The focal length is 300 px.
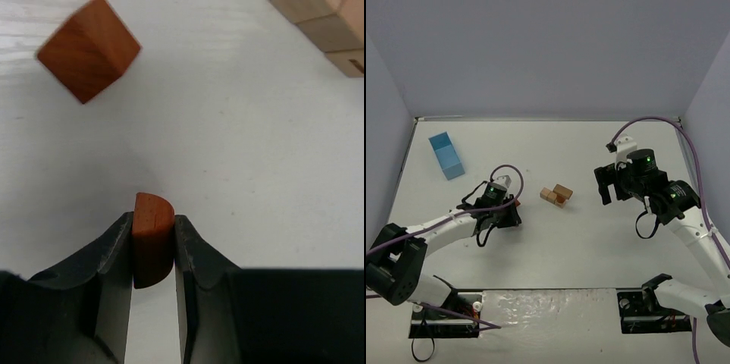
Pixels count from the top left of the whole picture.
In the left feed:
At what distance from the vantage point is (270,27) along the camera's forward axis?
0.560ft

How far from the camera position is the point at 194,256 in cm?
9.0

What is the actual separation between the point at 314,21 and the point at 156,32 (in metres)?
0.088

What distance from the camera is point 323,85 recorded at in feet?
0.655

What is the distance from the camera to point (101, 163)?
151 mm

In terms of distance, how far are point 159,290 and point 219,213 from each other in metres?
0.062

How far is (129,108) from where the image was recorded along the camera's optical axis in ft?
0.489

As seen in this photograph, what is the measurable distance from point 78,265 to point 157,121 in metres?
0.097

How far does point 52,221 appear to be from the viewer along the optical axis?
14.8 centimetres

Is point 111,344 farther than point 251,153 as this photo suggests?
No

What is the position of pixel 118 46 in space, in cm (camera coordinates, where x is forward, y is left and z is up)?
(12.7, 2.7, 5.9)

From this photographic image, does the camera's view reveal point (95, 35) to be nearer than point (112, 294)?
No

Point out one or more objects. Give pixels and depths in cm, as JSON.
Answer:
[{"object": "reddish-brown half-round block", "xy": [153, 231], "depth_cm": 12.3}]

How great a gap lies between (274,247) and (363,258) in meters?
0.114

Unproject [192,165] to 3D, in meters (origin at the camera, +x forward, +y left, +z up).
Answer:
(0.174, -0.006, 0.010)

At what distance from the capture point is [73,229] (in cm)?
15.4

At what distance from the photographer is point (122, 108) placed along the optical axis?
148 mm

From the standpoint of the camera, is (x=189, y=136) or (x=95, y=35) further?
(x=189, y=136)
